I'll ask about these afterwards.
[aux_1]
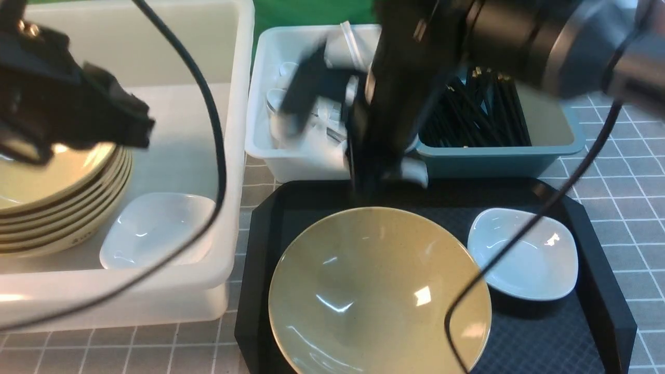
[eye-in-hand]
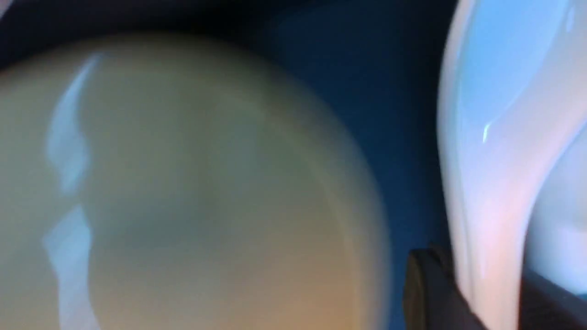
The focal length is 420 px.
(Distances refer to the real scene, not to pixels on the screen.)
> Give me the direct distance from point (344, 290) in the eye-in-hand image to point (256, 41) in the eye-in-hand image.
16.8 centimeters.
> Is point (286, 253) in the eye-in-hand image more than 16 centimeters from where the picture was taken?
Yes.
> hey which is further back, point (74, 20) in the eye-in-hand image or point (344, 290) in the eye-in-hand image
Point (344, 290) in the eye-in-hand image.
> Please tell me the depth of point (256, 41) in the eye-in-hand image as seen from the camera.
24.7 centimeters.
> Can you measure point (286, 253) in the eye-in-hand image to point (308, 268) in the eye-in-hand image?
1.8 centimeters.
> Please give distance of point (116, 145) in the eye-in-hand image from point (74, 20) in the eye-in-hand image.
6.9 centimeters.
